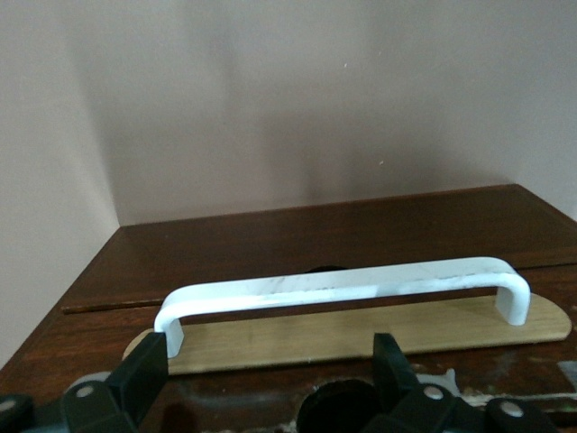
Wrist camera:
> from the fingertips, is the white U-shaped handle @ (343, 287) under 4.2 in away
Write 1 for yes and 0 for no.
1
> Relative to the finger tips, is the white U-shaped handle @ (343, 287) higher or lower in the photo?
higher
